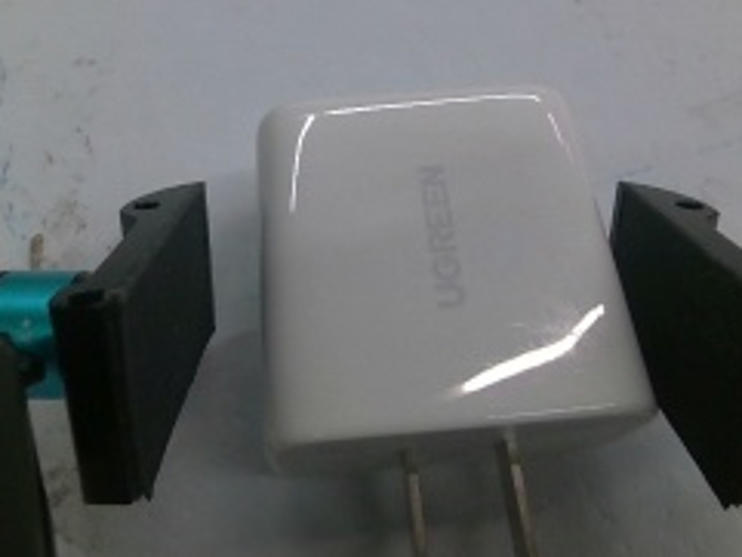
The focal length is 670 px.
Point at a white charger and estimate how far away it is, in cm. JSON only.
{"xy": [454, 352], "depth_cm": 8.0}
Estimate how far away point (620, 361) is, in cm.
7.2
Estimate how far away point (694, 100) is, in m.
0.13
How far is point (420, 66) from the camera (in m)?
0.14
